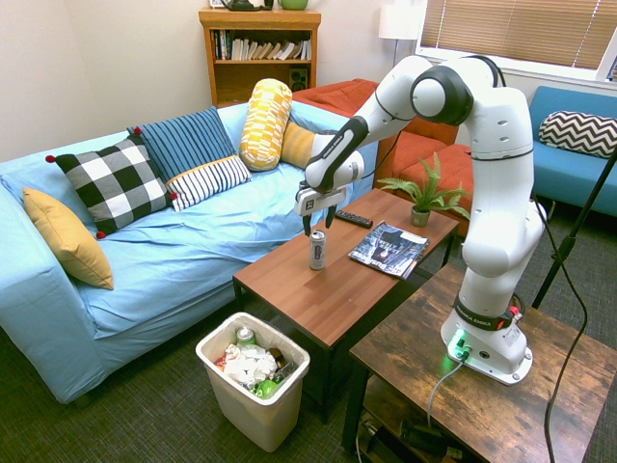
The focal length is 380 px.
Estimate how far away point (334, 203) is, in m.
1.251
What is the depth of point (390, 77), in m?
0.824
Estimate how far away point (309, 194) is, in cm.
115.8
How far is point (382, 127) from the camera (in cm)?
87.8
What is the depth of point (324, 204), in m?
1.222
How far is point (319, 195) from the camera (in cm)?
118.8
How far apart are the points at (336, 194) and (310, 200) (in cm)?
10.8
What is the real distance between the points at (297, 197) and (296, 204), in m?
0.032
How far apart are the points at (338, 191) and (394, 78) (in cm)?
47.9
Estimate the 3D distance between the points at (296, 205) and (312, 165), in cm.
19.6
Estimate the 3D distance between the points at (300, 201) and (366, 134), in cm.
33.9
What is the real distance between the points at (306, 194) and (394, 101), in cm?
41.3
